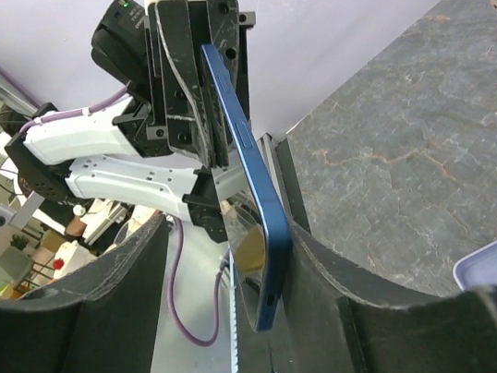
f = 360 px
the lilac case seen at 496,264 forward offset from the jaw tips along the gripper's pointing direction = 0.05 m
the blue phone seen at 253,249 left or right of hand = right
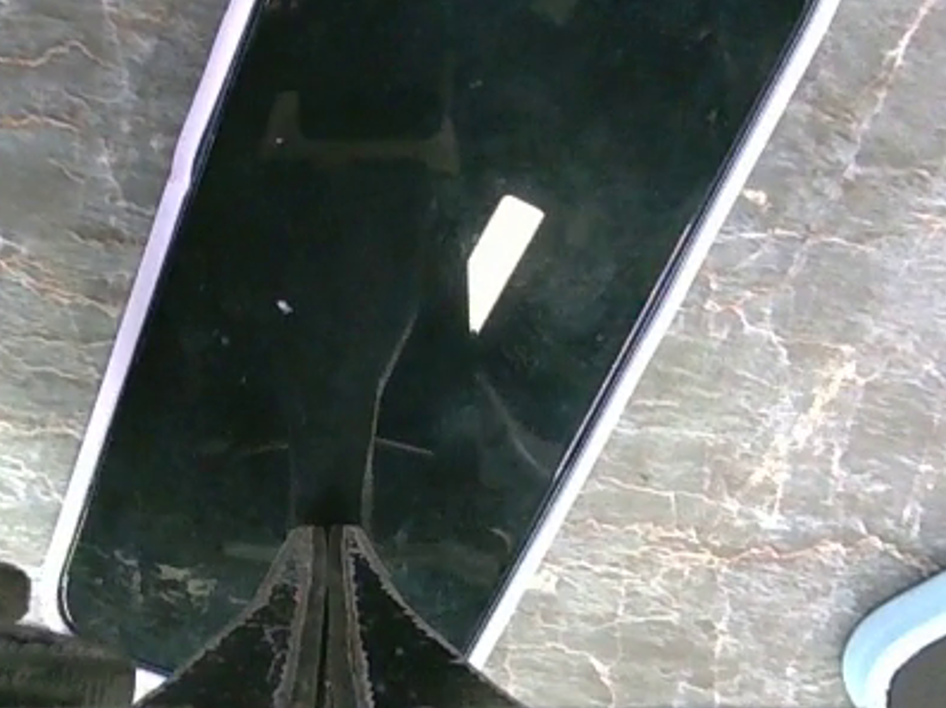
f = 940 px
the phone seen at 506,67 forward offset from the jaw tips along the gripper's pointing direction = 0.04 m
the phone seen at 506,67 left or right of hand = right
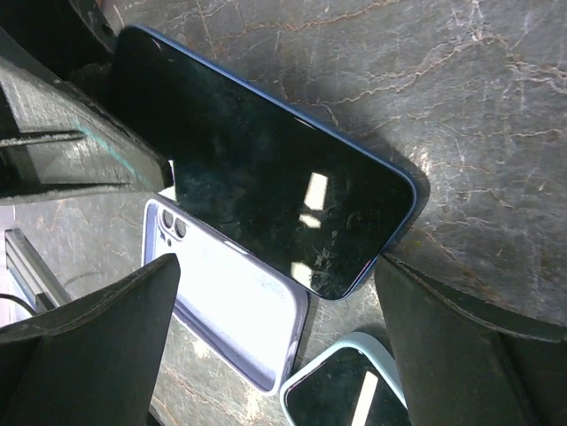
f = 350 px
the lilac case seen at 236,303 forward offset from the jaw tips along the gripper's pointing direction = 0.02 m
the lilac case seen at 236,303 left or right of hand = left
